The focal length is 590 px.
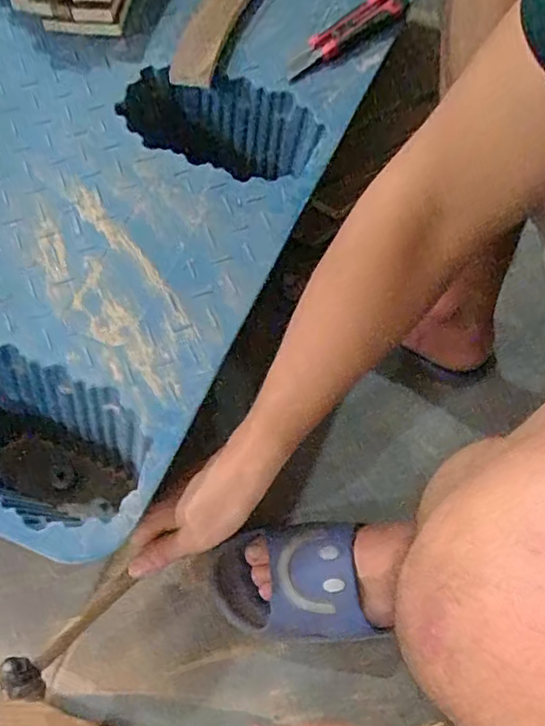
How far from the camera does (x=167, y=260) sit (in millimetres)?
619

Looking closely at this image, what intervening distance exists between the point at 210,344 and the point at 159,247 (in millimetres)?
127

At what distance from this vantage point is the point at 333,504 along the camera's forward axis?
647 mm

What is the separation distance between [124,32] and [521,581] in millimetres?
808

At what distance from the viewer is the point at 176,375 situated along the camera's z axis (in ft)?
1.812

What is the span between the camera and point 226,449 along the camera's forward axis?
530mm

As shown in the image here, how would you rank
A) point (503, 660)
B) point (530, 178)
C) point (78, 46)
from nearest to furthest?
1. point (503, 660)
2. point (530, 178)
3. point (78, 46)

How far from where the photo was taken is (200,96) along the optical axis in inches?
29.35

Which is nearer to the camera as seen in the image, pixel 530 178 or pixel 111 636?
pixel 530 178

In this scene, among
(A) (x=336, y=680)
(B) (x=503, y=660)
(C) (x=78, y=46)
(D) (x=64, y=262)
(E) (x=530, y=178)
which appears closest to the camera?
(B) (x=503, y=660)

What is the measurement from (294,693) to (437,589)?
0.452 m

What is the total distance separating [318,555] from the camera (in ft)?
1.794

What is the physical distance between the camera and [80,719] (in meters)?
0.517

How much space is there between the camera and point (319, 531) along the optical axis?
56.9cm

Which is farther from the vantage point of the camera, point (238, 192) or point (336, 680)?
point (238, 192)

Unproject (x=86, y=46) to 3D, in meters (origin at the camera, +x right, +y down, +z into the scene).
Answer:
(-0.220, -0.363, 0.764)

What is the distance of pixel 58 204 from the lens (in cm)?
65.4

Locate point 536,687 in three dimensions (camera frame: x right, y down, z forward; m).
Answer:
(0.066, 0.081, 0.138)

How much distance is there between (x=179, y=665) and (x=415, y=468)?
335 millimetres

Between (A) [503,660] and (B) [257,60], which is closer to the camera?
(A) [503,660]

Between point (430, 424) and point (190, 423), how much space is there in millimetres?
307

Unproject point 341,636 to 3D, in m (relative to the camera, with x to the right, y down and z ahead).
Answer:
(0.067, 0.266, 0.543)

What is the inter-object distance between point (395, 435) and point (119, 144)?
1.464ft
